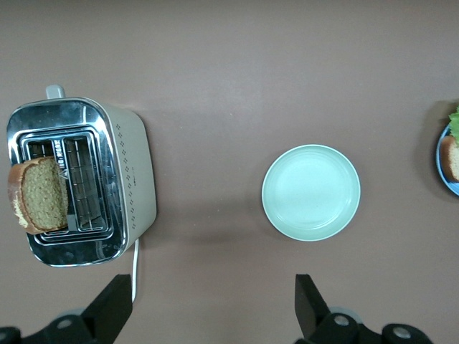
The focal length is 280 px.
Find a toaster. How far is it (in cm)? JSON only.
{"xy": [96, 141], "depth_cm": 39.5}
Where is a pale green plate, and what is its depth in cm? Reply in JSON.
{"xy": [311, 184], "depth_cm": 57.5}
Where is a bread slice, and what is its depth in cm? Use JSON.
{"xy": [37, 190], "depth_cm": 37.9}
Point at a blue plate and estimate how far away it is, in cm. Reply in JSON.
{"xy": [448, 183], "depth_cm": 55.5}
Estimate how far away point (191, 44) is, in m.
0.55
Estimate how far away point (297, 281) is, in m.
0.15
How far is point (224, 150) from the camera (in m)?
0.57
